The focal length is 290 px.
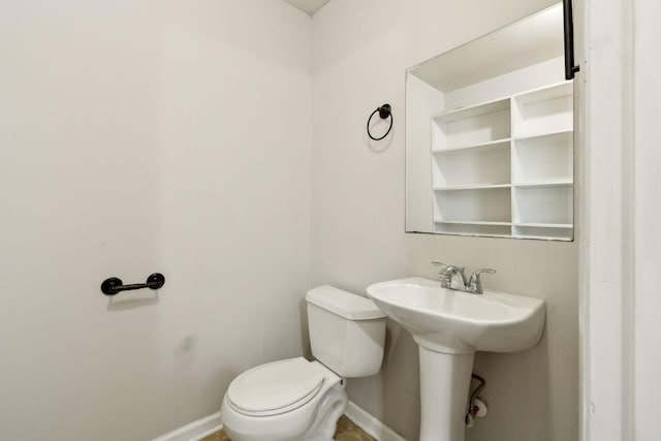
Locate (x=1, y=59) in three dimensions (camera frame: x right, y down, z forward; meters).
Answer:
(-1.16, -0.57, 1.02)

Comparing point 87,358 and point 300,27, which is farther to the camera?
point 300,27

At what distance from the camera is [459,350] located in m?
0.92

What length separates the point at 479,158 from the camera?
1.16 meters

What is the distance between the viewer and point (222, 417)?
43.9 inches

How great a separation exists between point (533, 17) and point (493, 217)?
69 centimetres

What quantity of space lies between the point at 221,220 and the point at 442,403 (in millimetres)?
1252

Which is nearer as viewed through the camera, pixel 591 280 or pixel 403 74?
pixel 591 280

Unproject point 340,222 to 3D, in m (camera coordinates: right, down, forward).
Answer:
(0.06, 0.01, 1.66)

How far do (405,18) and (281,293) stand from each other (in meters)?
1.57

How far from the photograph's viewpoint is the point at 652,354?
271 mm

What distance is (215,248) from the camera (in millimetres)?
1493

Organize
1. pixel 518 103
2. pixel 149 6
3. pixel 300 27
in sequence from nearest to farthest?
pixel 518 103 < pixel 149 6 < pixel 300 27

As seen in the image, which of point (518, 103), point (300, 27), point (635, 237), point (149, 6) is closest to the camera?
point (635, 237)

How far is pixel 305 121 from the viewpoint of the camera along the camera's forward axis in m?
1.85

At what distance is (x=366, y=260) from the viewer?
4.99 feet

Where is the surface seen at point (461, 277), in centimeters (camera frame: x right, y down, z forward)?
(49, 21, 108)

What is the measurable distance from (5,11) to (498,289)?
6.64 feet

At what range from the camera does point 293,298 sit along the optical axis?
179 cm

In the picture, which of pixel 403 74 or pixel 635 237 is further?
pixel 403 74

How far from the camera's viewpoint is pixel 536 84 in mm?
1000

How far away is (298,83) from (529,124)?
1.32 meters

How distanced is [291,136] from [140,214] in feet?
3.05
